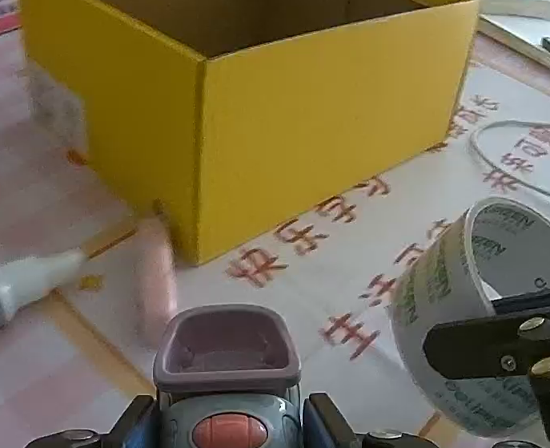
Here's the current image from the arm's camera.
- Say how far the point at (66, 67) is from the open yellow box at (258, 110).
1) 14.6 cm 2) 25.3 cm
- 1
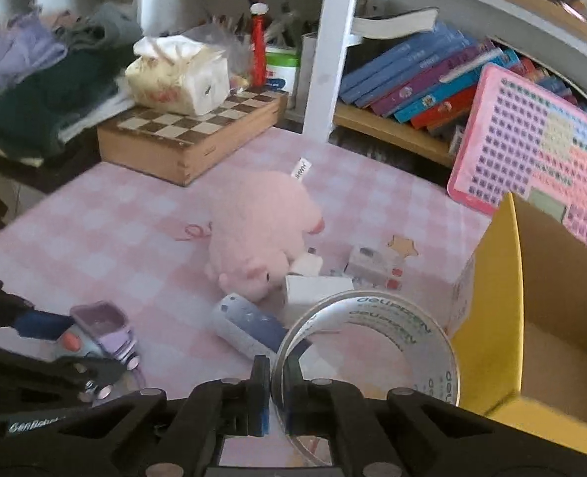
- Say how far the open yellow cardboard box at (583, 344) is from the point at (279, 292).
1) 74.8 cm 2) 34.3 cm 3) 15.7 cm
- 2
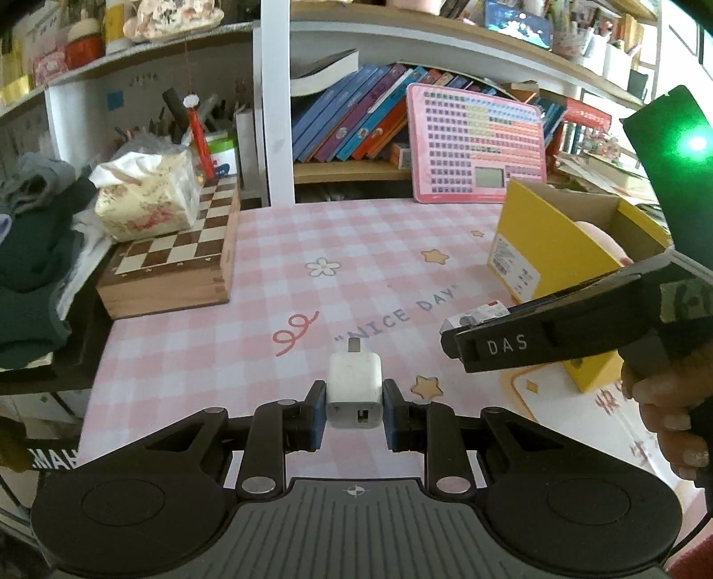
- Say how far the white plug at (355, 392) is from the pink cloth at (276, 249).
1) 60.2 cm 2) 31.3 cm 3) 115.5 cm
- 2
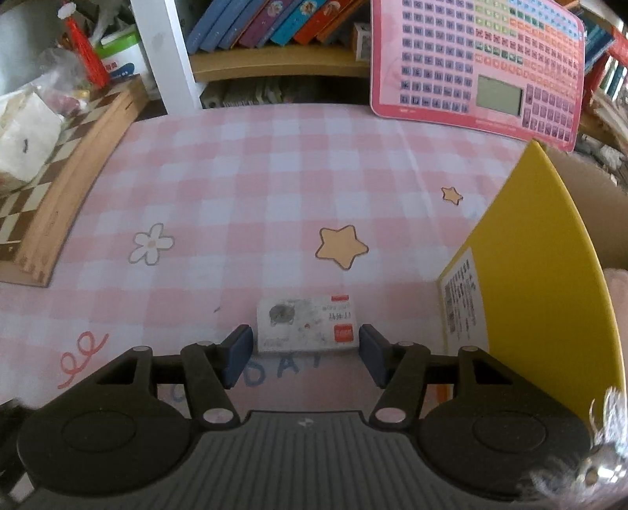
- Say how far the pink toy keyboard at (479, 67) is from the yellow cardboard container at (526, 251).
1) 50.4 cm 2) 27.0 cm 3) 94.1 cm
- 2
